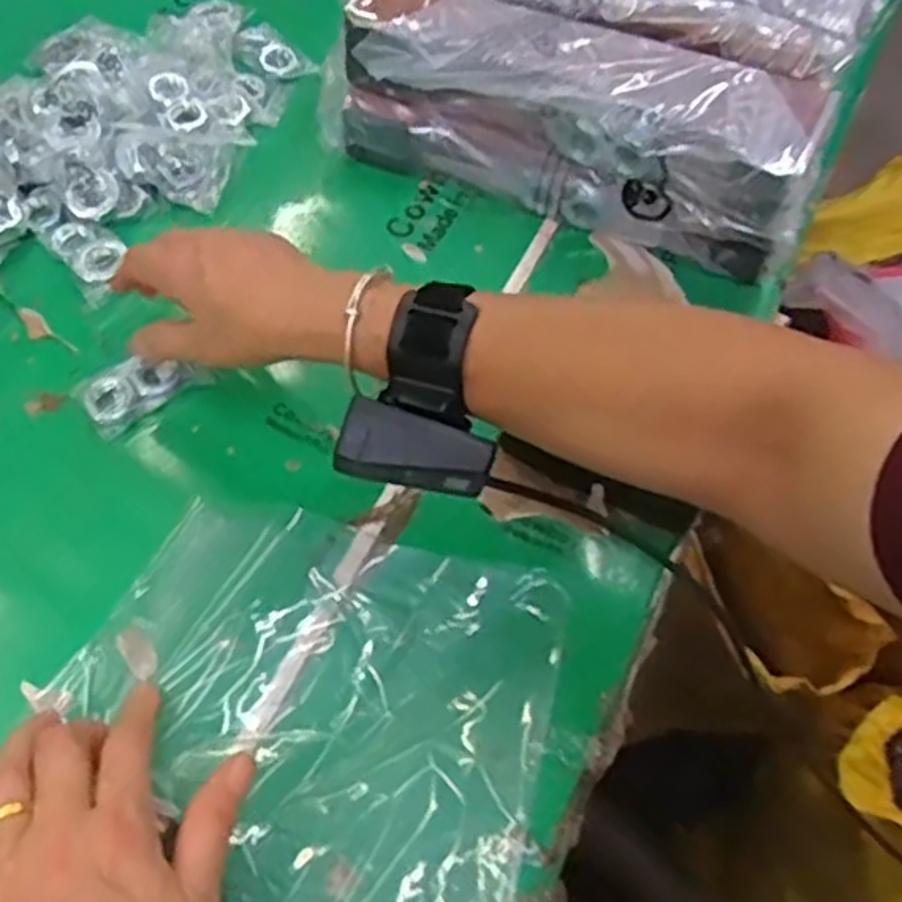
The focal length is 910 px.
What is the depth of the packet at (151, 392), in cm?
53.5
